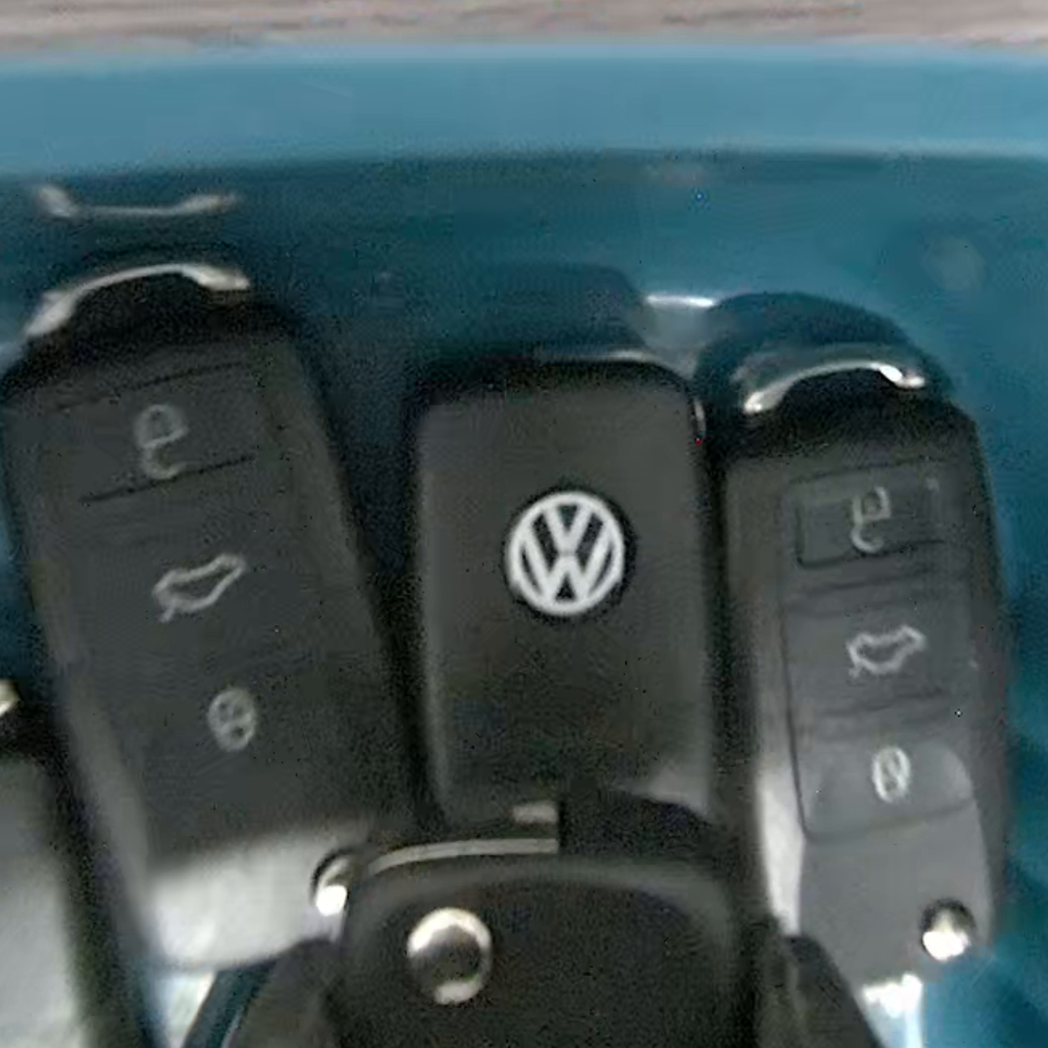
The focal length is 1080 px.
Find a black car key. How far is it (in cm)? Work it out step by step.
Location: (169, 454)
Opposite edges: (49, 650), (366, 572)
Apparent span = √((366 - 49)² + (650 - 572)²) = 326 px
Real span ≈ 3.0 cm
Depth = focal length · real span / apparent span = 1080 · 3.0 / 326 = 9.9 cm
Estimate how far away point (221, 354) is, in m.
0.101
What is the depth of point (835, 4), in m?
0.125
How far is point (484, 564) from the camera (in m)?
0.106
